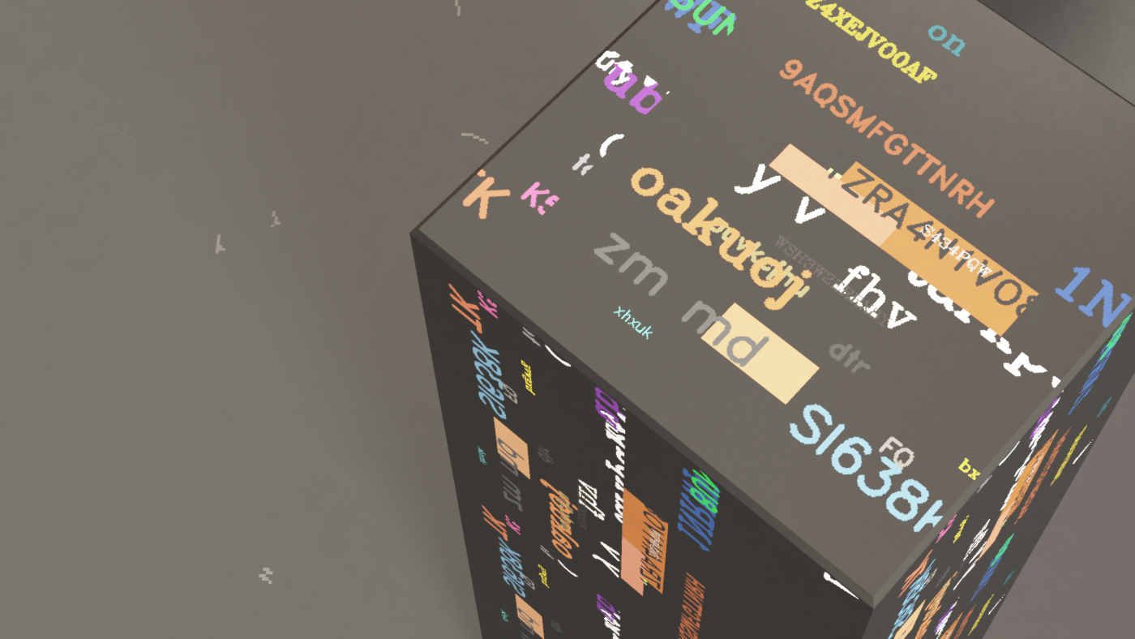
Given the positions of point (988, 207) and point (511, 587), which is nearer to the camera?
point (988, 207)

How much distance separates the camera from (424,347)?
450 mm

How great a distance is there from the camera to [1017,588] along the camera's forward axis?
1.387 ft

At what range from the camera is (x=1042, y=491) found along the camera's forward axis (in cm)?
29.2

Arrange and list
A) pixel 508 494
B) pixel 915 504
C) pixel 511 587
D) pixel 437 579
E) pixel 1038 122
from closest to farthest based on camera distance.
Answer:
pixel 915 504
pixel 1038 122
pixel 508 494
pixel 511 587
pixel 437 579

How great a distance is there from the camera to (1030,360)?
0.744 ft

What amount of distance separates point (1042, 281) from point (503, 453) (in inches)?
3.22

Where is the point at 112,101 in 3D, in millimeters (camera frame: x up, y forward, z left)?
(53, 481, 110)

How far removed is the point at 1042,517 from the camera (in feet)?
1.06

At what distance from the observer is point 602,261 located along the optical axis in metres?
0.23

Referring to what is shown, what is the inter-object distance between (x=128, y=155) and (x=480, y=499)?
0.670 feet

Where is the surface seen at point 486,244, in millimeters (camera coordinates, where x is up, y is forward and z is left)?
(9, 235, 10)

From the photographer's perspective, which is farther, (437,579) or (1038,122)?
(437,579)

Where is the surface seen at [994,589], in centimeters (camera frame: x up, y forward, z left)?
(-4.6, 34.0, -7.3)

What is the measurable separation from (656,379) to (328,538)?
0.710ft

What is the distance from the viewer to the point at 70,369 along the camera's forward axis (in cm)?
44.9

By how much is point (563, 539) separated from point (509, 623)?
7.1 cm

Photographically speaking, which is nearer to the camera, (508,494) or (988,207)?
(988,207)

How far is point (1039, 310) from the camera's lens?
230 millimetres

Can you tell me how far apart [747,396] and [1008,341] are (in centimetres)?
3.1

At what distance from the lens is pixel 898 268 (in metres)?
0.23

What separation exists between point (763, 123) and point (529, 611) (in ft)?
0.40

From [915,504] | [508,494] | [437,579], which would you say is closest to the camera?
[915,504]
